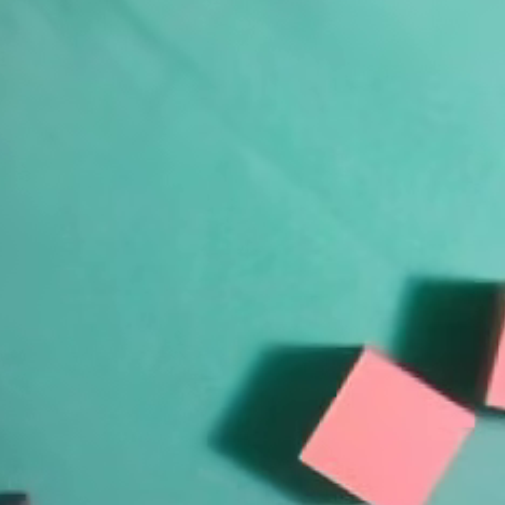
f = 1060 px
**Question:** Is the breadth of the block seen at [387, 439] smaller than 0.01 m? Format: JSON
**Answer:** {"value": false}

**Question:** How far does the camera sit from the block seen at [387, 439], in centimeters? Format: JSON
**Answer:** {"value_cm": 24.1}

